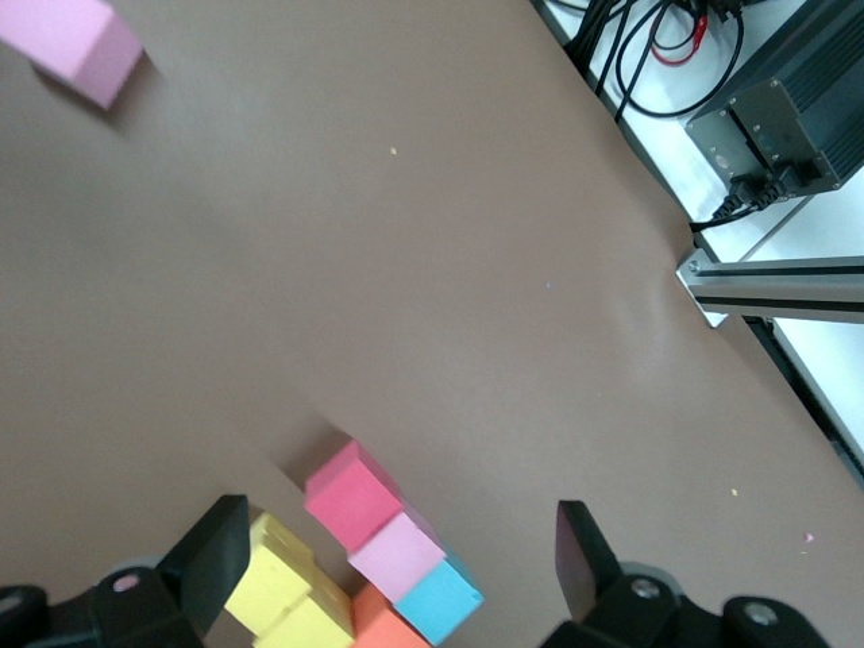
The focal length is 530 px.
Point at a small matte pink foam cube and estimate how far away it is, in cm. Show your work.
Location: (353, 496)
Edges: (324, 466), (380, 528)
Size in pixels = √((380 − 324)² + (528 − 466)²) = 84 px
True size ≈ 7.5 cm
Distance = focal length × true size / size in pixels = 530 × 7.5 / 84 = 47.3 cm
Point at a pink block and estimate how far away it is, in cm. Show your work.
Location: (402, 552)
Edges: (371, 582), (429, 528)
Size in pixels = √((429 − 371)² + (582 − 528)²) = 79 px
True size ≈ 6.6 cm
Distance = focal length × true size / size in pixels = 530 × 6.6 / 79 = 44.3 cm
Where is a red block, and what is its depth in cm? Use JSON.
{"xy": [380, 628], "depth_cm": 45.1}
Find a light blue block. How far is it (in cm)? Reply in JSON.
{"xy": [446, 597], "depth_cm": 46.1}
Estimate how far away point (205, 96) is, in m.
0.442
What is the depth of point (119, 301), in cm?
44.0
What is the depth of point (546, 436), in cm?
53.7
